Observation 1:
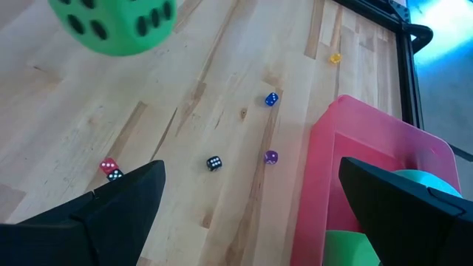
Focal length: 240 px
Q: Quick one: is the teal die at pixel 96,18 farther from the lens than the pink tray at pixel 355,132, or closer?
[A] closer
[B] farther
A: A
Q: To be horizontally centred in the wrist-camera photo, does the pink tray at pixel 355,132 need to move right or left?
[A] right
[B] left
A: B
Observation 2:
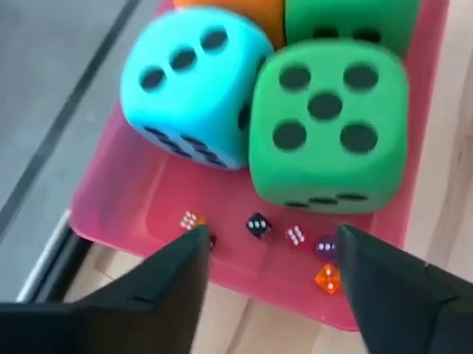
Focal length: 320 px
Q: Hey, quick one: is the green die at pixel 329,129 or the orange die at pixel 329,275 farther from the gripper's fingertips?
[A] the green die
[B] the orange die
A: B
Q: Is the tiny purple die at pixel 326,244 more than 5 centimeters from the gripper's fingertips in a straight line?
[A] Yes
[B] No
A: A
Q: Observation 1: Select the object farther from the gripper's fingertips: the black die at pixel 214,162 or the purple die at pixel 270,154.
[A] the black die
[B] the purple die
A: B
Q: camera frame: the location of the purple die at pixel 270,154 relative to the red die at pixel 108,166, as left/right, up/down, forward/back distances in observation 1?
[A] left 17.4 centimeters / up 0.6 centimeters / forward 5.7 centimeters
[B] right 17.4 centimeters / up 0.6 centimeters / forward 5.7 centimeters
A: B
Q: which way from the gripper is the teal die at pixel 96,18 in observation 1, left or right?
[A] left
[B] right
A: A
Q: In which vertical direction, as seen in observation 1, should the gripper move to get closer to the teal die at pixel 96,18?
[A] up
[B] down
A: A
